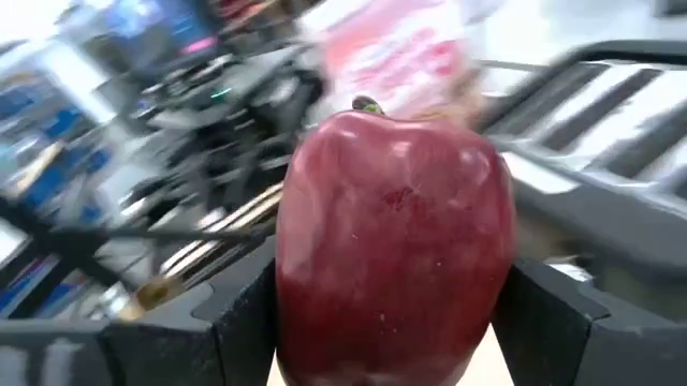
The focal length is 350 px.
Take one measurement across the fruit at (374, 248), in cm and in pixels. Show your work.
Physical span ≈ 5.4 cm
Endpoints: (277, 248), (512, 248)
Span in the image = 512 − 277 = 235 px
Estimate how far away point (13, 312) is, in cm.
63.4
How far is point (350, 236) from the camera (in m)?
0.074
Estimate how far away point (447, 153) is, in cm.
7.5
